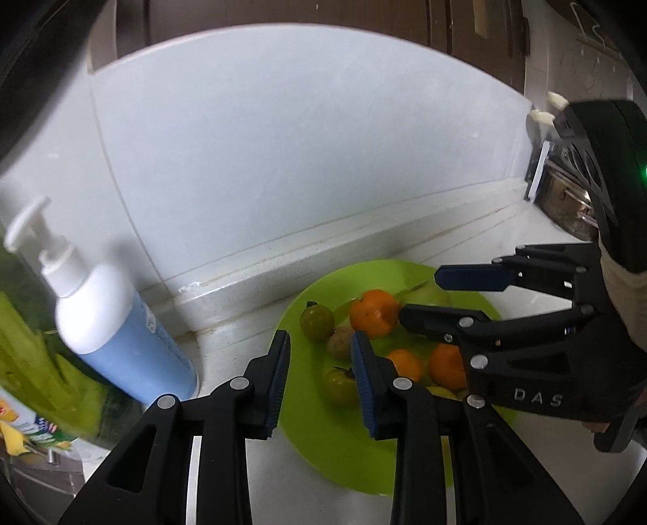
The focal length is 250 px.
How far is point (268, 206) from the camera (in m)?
0.197
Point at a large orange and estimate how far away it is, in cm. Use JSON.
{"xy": [373, 313], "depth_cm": 18.7}
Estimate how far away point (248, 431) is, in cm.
6.4
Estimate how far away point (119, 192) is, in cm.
12.5
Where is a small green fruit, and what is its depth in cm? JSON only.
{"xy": [316, 321], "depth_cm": 19.3}
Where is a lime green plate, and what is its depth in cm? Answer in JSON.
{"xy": [324, 436], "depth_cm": 14.1}
